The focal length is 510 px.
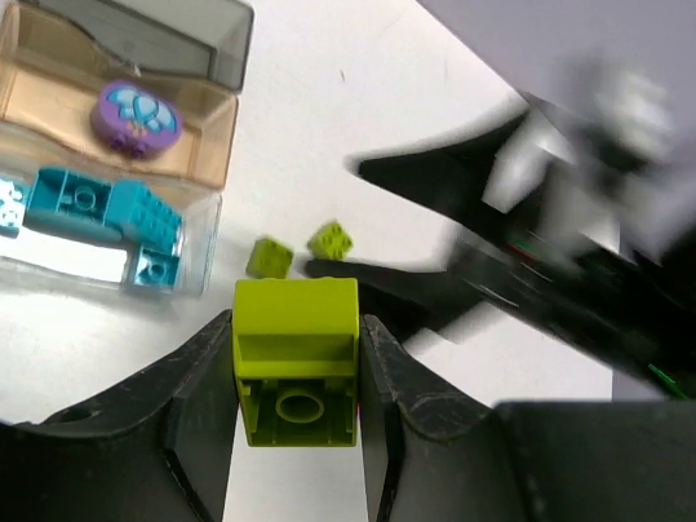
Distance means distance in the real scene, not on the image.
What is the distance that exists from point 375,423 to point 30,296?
33.3cm

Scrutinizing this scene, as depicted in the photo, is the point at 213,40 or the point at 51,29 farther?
the point at 213,40

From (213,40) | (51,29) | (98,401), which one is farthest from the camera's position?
(213,40)

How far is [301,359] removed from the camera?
133 millimetres

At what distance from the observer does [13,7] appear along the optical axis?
30.2 centimetres

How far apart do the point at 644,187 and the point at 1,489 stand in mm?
219

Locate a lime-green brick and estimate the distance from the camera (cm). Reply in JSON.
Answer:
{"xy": [295, 385], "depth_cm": 13.9}

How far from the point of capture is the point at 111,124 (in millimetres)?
360

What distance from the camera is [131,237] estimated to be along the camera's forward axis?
1.184ft

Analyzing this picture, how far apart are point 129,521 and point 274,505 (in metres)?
0.410

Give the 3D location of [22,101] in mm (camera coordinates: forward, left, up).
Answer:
(356, 238, 117)

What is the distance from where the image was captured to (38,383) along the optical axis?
337 mm

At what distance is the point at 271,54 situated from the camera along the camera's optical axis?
498 millimetres

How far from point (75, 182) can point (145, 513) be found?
0.329 metres

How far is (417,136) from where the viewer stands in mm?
609

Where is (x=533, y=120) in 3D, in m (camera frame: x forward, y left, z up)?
(0.267, -0.095, 0.072)

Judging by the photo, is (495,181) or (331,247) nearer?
(495,181)

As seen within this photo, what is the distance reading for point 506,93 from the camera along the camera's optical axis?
73.7 centimetres
